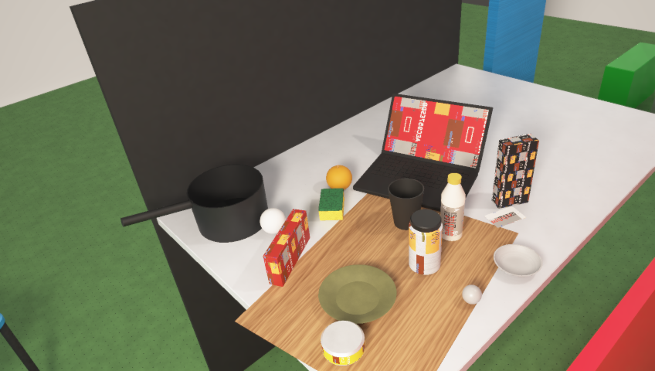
1. How far back from the lens is the plate at pixel x=357, y=294? Answer in a sentence.
The plate at pixel x=357, y=294 lies at roughly 1.06m from the camera.
2. Can you estimate how far the laptop at pixel x=429, y=147 is from the ball at pixel x=272, y=220? Answer in a sentence.
The direct distance between the ball at pixel x=272, y=220 and the laptop at pixel x=429, y=147 works out to 0.54m.
3. Using depth, how far is the plate at pixel x=357, y=294 from the bottle at pixel x=453, y=208? Answer in a sentence.
The plate at pixel x=357, y=294 and the bottle at pixel x=453, y=208 sit about 0.30m from each other.
4. quick q: the bottle at pixel x=453, y=208 under 2m from the cam?
yes
5. Pixel x=222, y=236 is how far from pixel x=262, y=199? Answer in a sentence.
The vector from pixel x=262, y=199 to pixel x=222, y=236 has a length of 0.14m.
